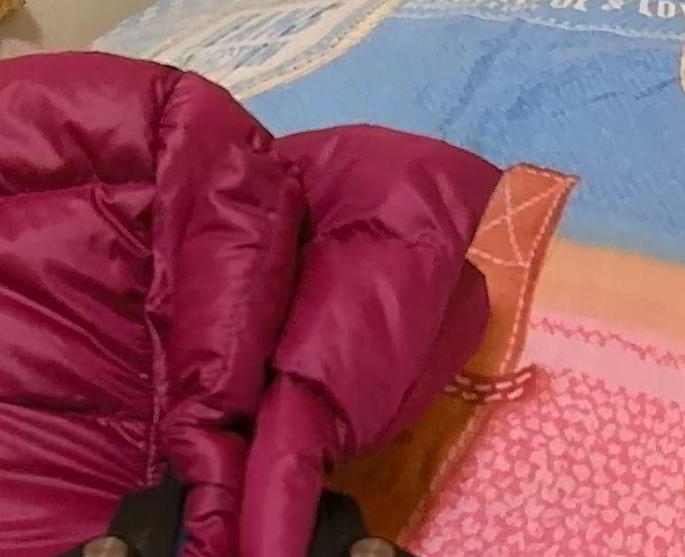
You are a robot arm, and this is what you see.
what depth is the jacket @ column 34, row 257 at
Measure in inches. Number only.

4.5

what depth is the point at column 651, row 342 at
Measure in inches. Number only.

7.0

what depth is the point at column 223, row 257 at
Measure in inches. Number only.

4.5

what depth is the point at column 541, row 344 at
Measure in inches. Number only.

7.5

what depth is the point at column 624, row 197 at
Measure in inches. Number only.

9.2

